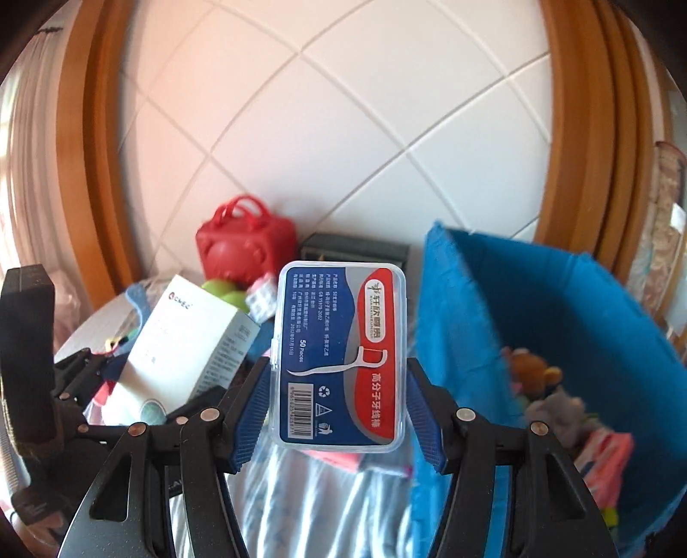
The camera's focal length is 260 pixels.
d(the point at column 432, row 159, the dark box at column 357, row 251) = 33.8 cm
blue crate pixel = column 537, row 326
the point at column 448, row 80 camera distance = 49.5 cm
